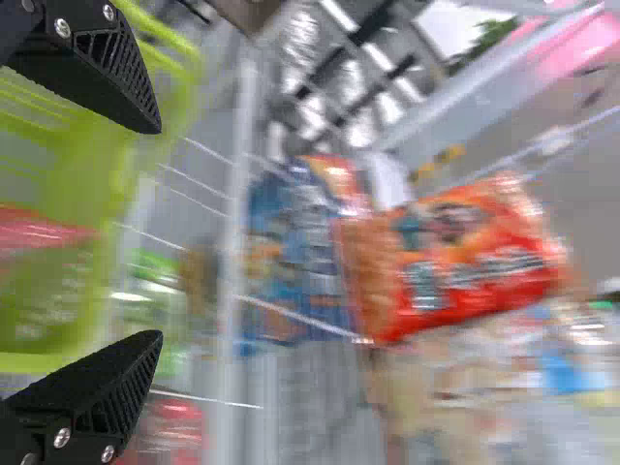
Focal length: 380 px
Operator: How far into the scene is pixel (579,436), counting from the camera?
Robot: 26.1 cm
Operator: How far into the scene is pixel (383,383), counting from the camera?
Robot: 35.0 cm
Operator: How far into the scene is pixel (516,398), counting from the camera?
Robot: 28.5 cm
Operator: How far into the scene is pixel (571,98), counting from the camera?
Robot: 167.7 cm
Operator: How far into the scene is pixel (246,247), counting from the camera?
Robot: 52.4 cm
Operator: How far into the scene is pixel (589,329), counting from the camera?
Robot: 30.7 cm
